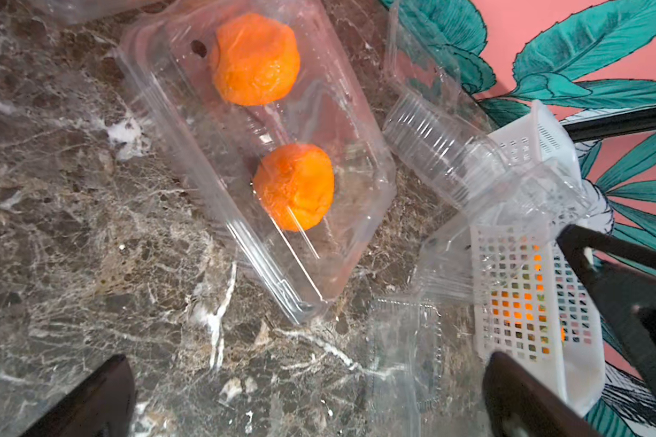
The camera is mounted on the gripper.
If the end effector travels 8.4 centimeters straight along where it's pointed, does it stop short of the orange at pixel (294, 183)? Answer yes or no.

Yes

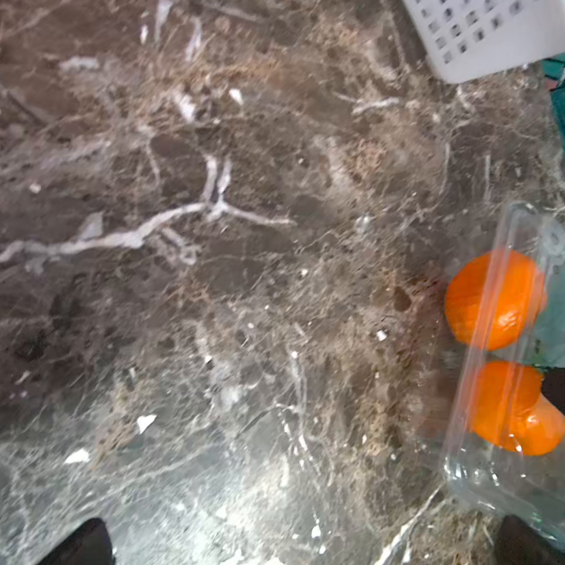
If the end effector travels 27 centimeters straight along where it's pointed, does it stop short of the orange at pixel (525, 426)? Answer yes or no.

No

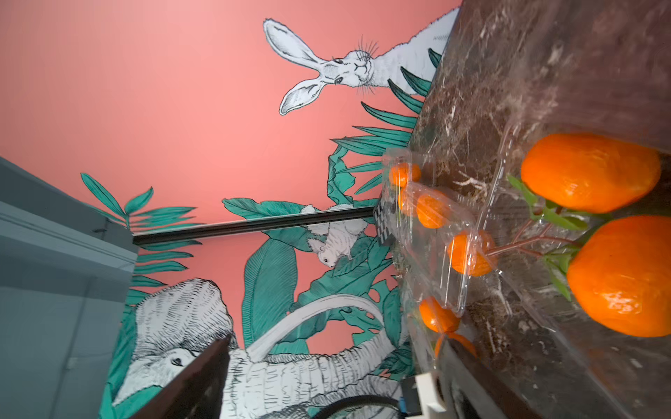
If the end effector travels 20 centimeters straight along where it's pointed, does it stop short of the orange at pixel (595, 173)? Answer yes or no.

No

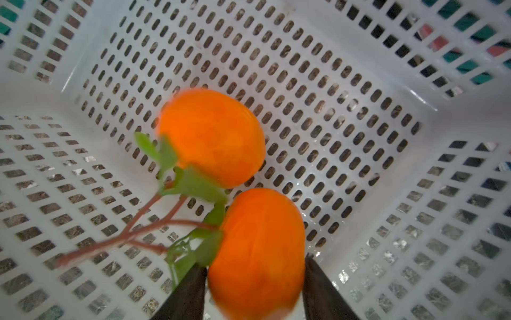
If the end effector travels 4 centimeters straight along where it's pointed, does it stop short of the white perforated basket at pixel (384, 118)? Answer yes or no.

Yes

